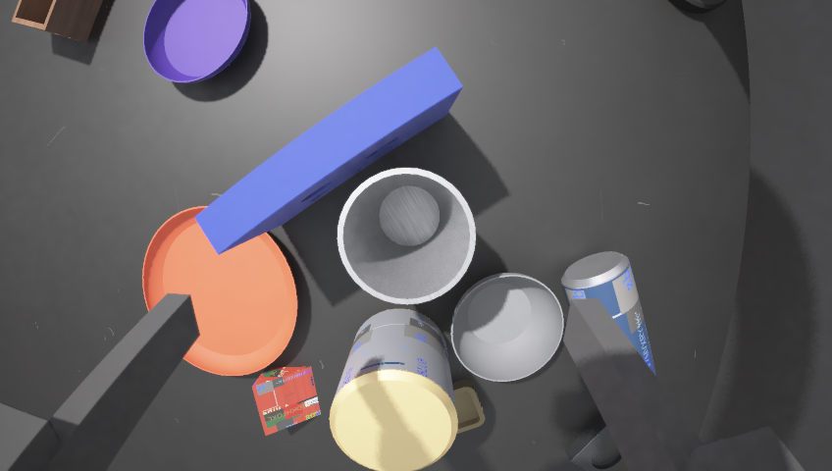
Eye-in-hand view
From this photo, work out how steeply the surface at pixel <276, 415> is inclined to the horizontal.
40 deg
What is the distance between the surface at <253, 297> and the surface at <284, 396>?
8.4 centimetres
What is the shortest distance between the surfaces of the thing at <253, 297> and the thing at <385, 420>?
4.6 centimetres
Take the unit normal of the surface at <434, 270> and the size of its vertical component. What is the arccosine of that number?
84 deg
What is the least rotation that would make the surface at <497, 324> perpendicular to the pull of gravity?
0 deg
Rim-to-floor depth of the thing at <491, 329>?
3.5 centimetres
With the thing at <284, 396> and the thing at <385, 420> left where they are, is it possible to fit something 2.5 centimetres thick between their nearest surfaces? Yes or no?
yes
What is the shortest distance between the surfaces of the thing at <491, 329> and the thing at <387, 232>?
3.4 centimetres
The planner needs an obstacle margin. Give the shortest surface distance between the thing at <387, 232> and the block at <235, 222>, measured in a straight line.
1.2 centimetres
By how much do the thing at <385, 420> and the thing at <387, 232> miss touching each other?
3.5 centimetres
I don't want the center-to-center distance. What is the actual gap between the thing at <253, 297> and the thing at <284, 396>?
0.6 centimetres
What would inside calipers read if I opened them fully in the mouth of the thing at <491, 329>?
8.0 centimetres
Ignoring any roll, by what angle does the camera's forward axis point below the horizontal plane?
81 deg
